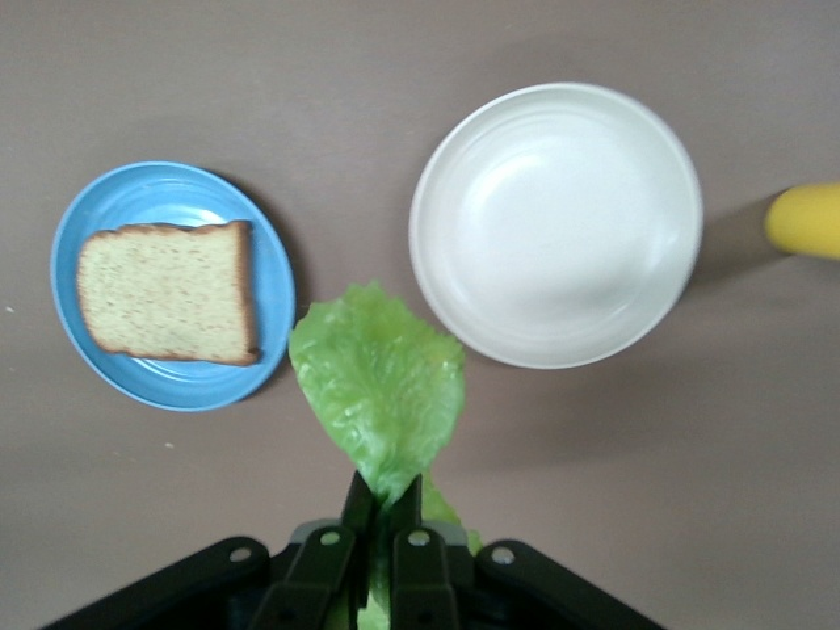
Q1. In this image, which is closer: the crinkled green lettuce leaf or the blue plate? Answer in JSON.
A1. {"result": "crinkled green lettuce leaf"}

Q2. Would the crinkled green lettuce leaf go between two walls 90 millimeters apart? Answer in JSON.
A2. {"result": true}

